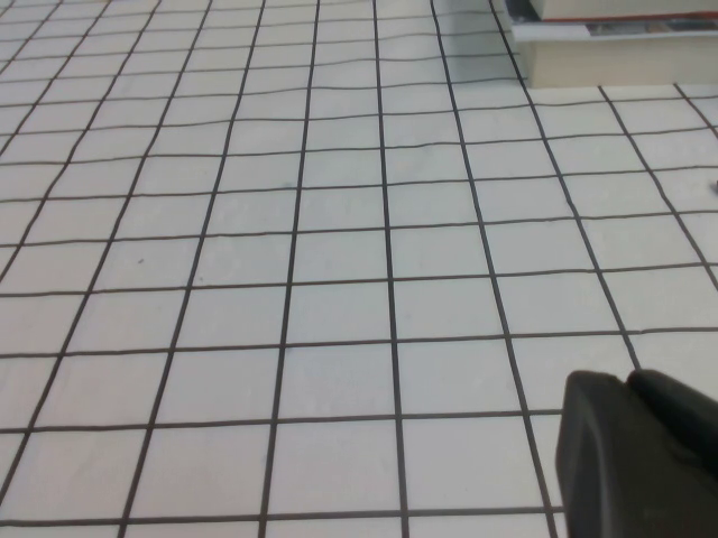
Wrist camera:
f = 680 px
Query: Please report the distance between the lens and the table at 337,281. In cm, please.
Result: 35.4
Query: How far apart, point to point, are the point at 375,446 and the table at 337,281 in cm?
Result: 10.4
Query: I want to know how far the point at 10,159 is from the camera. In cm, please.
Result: 48.3
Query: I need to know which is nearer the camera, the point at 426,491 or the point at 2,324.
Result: point at 426,491
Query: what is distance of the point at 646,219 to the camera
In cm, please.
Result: 36.7
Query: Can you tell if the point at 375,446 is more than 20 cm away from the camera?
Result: Yep.
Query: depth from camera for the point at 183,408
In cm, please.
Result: 30.2
